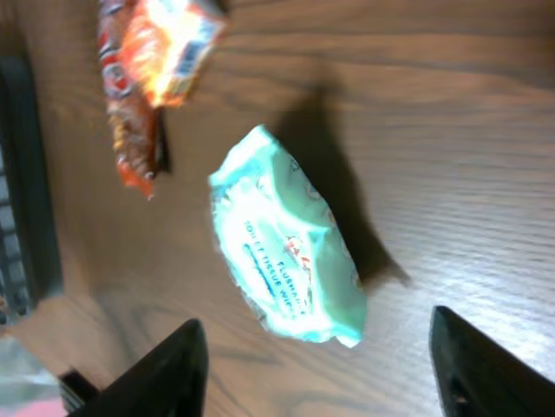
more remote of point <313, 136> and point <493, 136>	point <313, 136>
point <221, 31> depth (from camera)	24.4 cm
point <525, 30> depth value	13.8 cm
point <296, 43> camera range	21.0 cm
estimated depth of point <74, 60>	38.7 cm
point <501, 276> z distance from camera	16.3 cm
